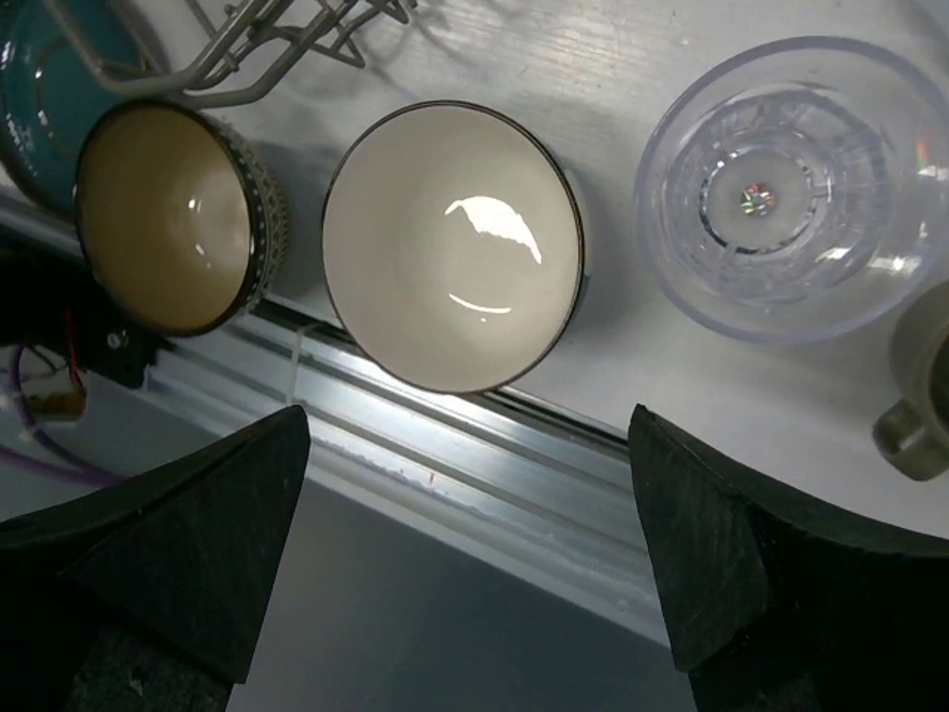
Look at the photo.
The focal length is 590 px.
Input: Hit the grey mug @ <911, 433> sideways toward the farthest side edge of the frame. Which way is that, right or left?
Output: left
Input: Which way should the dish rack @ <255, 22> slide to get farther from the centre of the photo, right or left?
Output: left
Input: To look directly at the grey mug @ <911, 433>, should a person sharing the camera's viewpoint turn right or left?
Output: right
